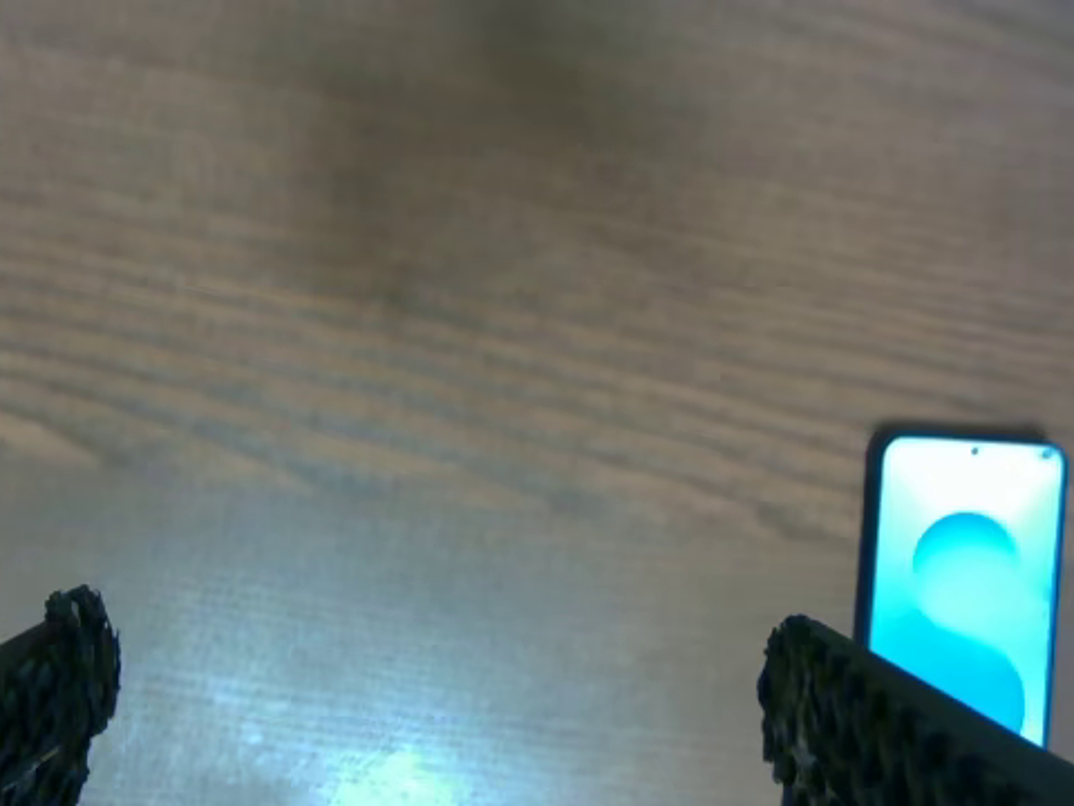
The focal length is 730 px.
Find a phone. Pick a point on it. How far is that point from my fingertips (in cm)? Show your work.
Where the fingertips would meet: at (432, 661), depth ≈ 9.5 cm
Phone: at (963, 507), depth ≈ 27.0 cm
Forward = object depth - fingertip depth = 27.0 - 9.5 = 17.5 cm
Right of the fingertips ≈ 19.8 cm
Down from the fingertips ≈ 0.5 cm
Distance = sqrt(forward^2 + right^2 + down^2) = sqrt(17.5^2 + 19.8^2 + 0.5^2) = 26.4 cm
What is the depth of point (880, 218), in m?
0.277
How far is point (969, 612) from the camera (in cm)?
27.1
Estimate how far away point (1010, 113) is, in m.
0.280
